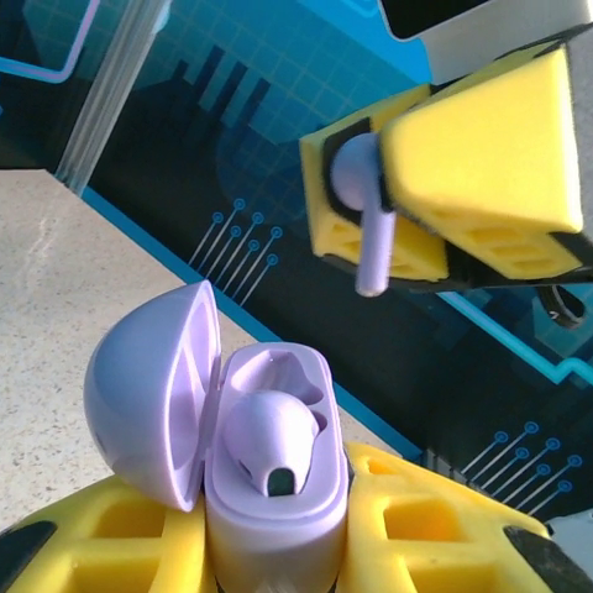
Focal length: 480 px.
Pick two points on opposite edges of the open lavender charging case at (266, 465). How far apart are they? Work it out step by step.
Actual span: about 4.5 cm
Edge pixels: (126, 316), (342, 547)
Span in pixels = sqrt((342 - 126)^2 + (547 - 316)^2) = 316 px
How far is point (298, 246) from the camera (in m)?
0.732
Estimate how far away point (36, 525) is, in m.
0.062
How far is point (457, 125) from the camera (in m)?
0.089
